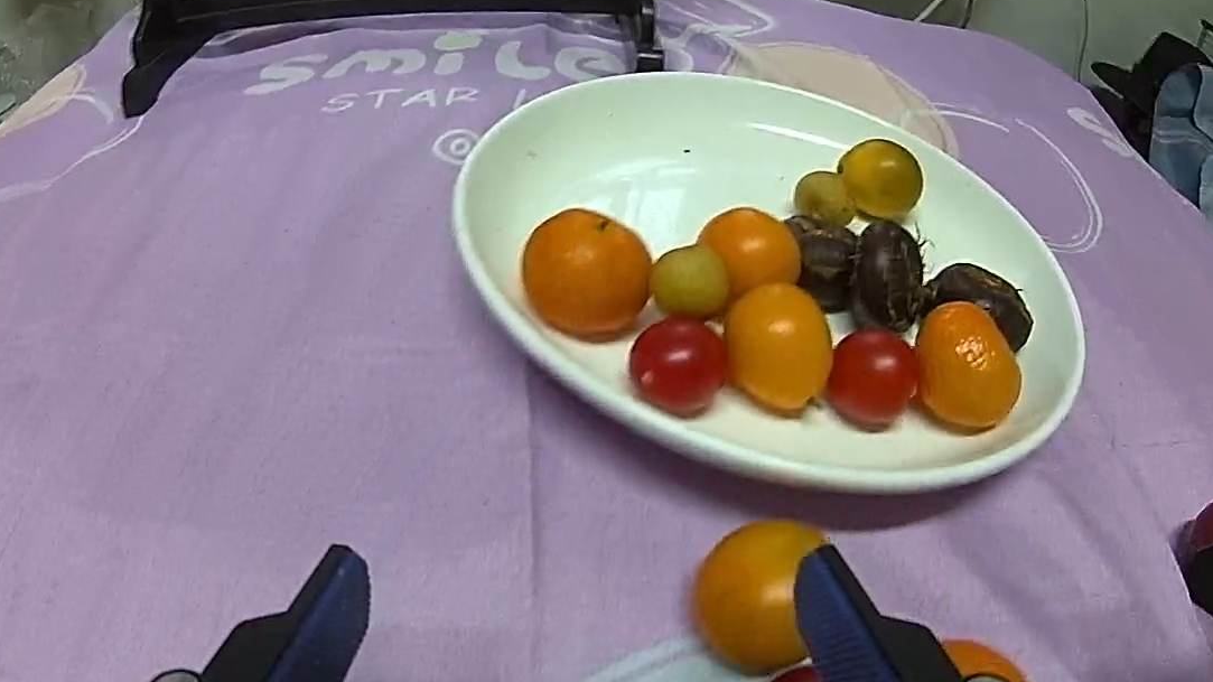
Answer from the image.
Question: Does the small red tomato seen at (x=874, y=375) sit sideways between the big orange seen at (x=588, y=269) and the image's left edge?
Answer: no

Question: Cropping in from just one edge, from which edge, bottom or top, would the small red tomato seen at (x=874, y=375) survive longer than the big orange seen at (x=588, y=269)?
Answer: top

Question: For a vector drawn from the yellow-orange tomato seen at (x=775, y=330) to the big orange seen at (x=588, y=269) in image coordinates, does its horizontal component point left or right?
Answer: left

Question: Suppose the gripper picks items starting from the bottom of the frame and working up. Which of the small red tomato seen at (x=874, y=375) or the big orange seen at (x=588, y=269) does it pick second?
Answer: the big orange

